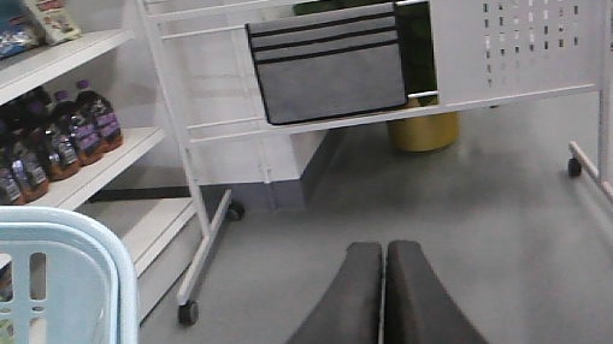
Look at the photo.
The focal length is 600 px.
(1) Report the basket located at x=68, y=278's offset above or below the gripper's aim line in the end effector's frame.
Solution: The gripper's vertical error to the basket located at x=68, y=278, expressed in its own frame, is 115 mm down.
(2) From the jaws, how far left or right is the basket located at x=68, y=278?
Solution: Laterally, the basket located at x=68, y=278 lies away from the gripper tips by 166 mm to the left.
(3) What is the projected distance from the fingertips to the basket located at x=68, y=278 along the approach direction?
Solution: The forward offset of the basket located at x=68, y=278 from the gripper's fingertips along the approach axis is 173 mm.
